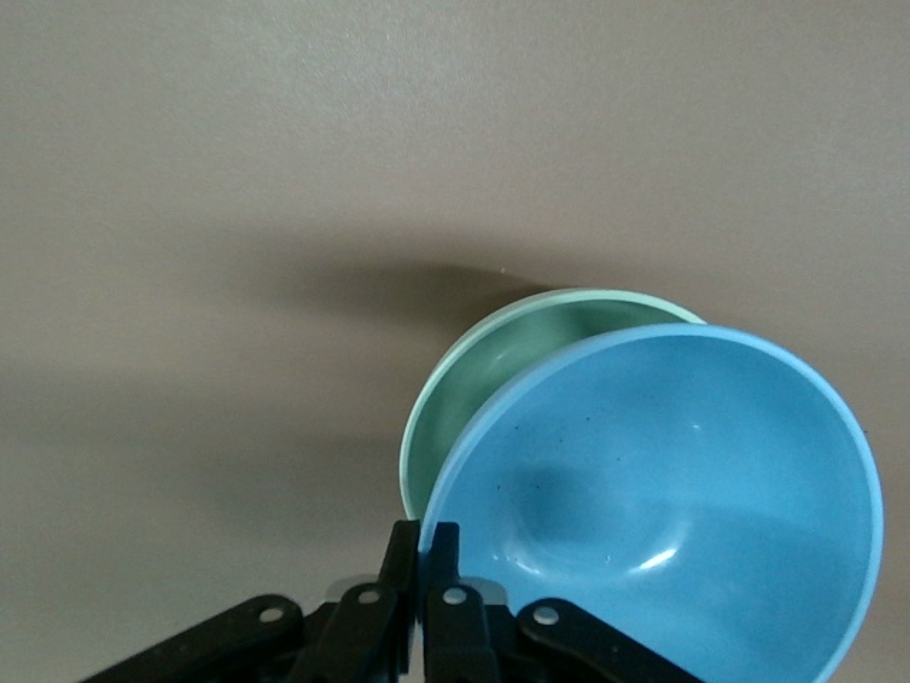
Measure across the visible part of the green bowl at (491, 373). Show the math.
Real size ≈ 9.9 cm
Edge pixels: (400, 454), (634, 293)
Size in the image = √((634 - 400)² + (454 - 293)²) = 284 px
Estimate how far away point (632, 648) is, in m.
0.099
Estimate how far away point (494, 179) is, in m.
0.215
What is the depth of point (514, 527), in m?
0.181
